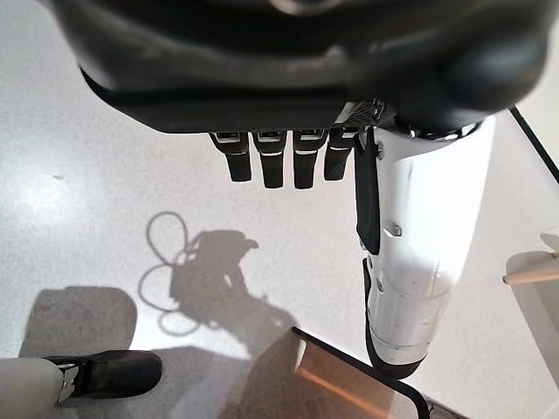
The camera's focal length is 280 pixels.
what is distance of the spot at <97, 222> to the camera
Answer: 54.5 cm
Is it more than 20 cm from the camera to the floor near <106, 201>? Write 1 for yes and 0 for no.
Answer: 1
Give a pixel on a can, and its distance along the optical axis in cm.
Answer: No can in view, so I can't say.
